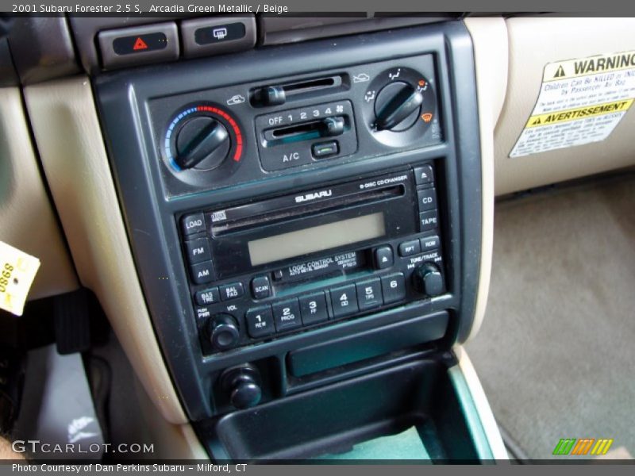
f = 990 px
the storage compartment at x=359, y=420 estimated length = 0.218 metres
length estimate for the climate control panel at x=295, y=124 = 0.189 metres
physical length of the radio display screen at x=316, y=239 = 0.098 metres
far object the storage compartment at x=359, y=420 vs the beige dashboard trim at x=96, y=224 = the storage compartment
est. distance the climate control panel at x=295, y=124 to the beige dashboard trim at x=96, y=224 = 0.149 metres
